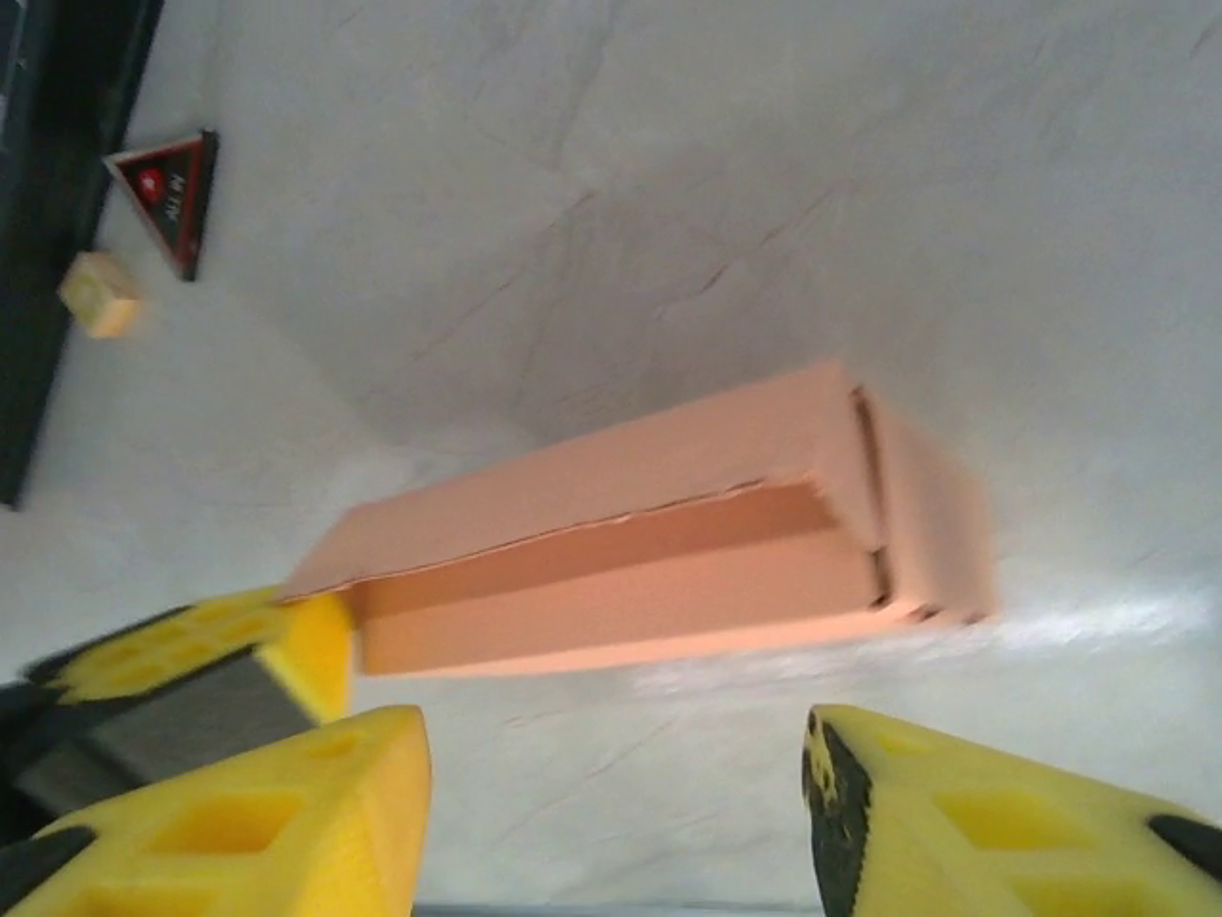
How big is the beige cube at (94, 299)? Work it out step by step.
True size ≈ 3.7 cm
Opposite edges: (74, 320), (125, 269)
Apparent size = √((125 − 74)² + (320 − 269)²) = 72 px
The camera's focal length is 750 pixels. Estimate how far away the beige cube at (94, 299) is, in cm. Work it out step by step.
Distance = focal length × true size / apparent size = 750 × 3.7 / 72 = 38.5 cm
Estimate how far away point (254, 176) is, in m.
0.322
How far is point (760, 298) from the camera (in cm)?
24.5
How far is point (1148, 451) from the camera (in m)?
0.209
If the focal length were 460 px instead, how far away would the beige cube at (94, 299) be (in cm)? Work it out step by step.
Distance = focal length × true size / apparent size = 460 × 3.7 / 72 = 23.6 cm
